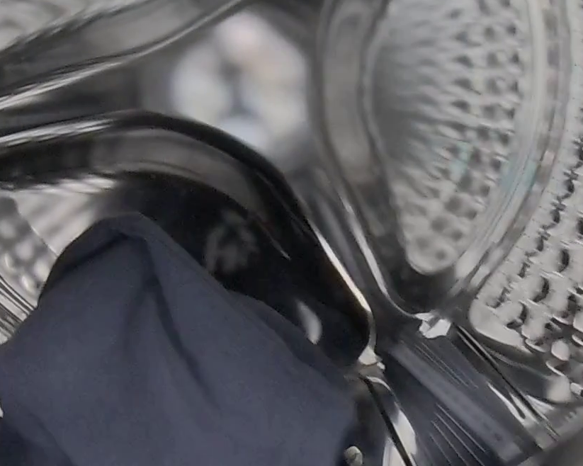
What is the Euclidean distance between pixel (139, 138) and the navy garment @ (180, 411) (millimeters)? 157 millimeters
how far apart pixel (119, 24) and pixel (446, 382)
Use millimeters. 292 millimeters
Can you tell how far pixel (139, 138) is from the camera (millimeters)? 209 millimeters
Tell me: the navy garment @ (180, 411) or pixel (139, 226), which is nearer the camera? the navy garment @ (180, 411)
